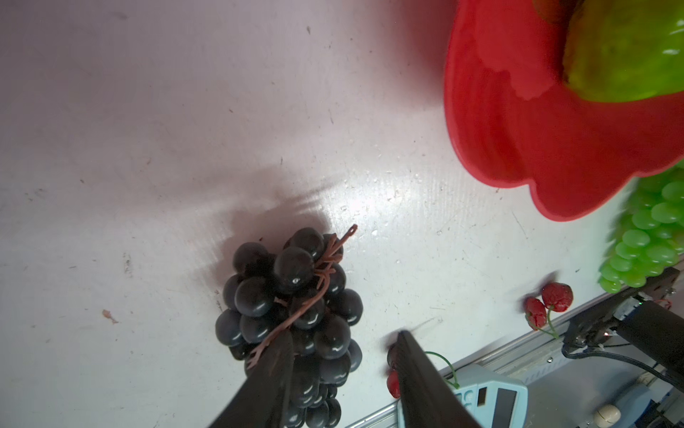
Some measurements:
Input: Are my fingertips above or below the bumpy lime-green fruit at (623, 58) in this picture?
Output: Below
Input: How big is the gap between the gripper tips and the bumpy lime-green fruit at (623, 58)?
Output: 186 millimeters
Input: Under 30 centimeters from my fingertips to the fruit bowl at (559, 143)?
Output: Yes
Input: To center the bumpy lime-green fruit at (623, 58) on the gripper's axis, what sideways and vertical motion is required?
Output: Right by 140 millimeters and up by 97 millimeters
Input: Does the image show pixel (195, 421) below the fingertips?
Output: Yes
